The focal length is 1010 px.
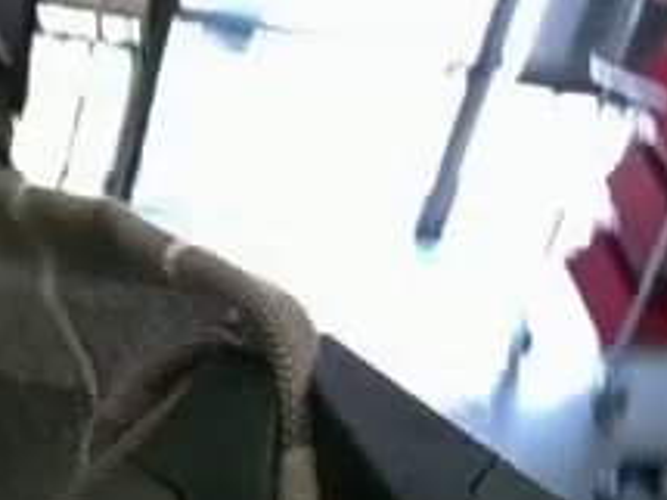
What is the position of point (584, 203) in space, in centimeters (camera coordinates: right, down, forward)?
(87.1, -16.9, 370.5)

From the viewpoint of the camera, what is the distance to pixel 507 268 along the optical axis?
4.332m

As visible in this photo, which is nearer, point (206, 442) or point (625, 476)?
point (206, 442)

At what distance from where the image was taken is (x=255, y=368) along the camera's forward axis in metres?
0.093

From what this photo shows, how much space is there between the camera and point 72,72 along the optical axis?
3.285m

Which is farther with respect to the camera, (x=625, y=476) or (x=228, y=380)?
(x=625, y=476)

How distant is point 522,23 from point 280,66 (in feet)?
3.354

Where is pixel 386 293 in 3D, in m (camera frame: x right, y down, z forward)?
(0.190, 0.167, 4.011)

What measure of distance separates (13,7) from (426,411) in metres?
0.947

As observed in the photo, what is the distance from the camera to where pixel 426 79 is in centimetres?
411.0

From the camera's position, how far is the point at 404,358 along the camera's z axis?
3.561 meters

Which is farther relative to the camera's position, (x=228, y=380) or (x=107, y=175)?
(x=107, y=175)

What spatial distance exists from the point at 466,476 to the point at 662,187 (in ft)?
11.404

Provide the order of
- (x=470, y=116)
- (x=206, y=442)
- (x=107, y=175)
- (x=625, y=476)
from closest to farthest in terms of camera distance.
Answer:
(x=206, y=442) < (x=625, y=476) < (x=107, y=175) < (x=470, y=116)

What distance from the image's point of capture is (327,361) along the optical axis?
0.096m

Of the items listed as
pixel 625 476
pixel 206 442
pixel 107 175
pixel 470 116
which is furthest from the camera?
pixel 470 116

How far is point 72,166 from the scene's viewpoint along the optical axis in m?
3.446

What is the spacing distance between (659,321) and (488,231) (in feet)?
3.755

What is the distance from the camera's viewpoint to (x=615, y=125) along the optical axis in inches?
143.79

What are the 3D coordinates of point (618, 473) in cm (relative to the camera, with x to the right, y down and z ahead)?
(80.5, 64.0, 305.2)

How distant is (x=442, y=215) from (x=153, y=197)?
128.4 centimetres

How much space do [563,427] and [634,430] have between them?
0.236m

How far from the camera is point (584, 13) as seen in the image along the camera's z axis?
4.261 meters
